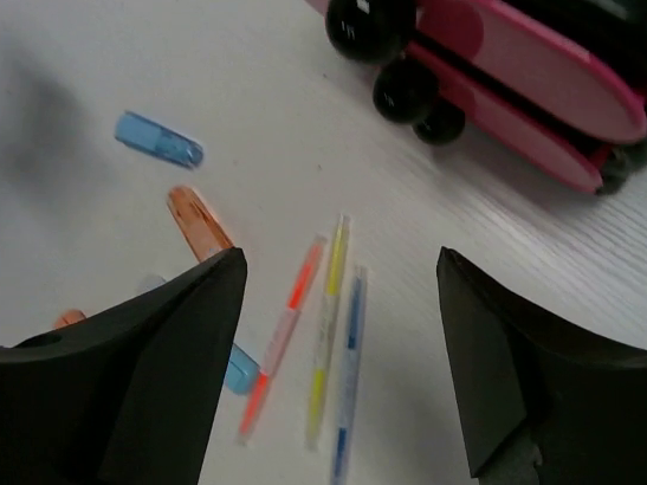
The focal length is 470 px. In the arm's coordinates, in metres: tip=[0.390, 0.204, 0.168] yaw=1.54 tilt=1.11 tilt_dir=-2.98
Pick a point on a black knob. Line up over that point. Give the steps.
Black knob: pixel (369, 20)
Spot straight below the gripper: (436, 277)
Error right in the picture ≈ 0.014 m, ignoring height (the point only appears left of the landing spot because of the viewpoint)
Error up in the picture ≈ 0.075 m
Picture right, in the arm's axes = (cos(yaw), sin(yaw)) = (cos(1.54), sin(1.54)) = (0.031, 1.000)
Picture up, in the arm's axes = (-sin(yaw), cos(yaw)) = (-1.000, 0.031)
Move = error right × picture right + error up × picture up = 0.014 × (0.031, 1.000) + 0.075 × (-1.000, 0.031) = (-0.075, 0.016) m
Goal = tip + move = (0.390, 0.204) + (-0.075, 0.016) = (0.315, 0.220) m
Length of the move = √((-0.075)² + 0.016²) = 0.077 m
Lined up to begin with (within 0.02 m)? 0.077 ≥ 0.02, so no
